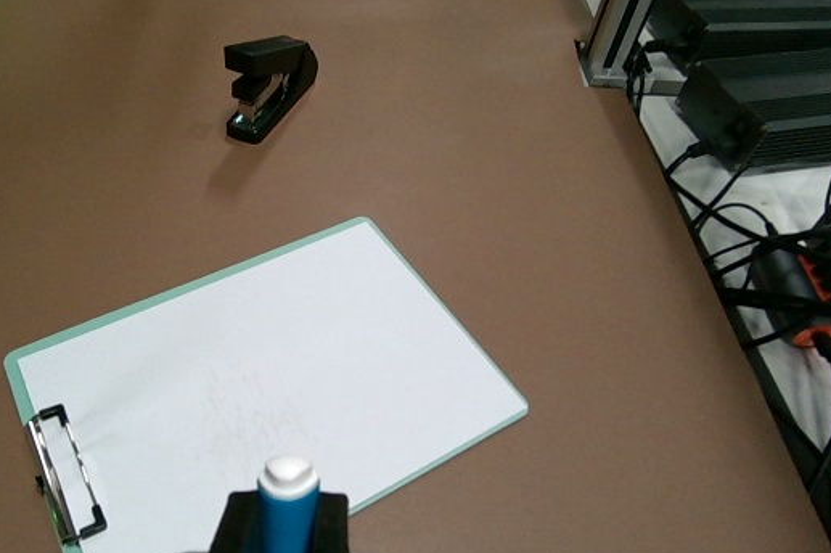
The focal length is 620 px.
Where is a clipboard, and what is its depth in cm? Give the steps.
Position in the image: (315, 349)
Opposite edges: (39, 487), (459, 325)
Size in the image = √((459 − 39)² + (487 − 325)²) = 450 px
True size ≈ 31.0 cm
Distance from the camera = focal length × true size / size in the image = 620 × 31.0 / 450 = 42.7 cm
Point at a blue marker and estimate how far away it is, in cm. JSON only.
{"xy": [290, 483], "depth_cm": 14.6}
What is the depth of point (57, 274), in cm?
49.5
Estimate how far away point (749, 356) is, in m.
0.49
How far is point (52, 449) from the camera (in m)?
0.40
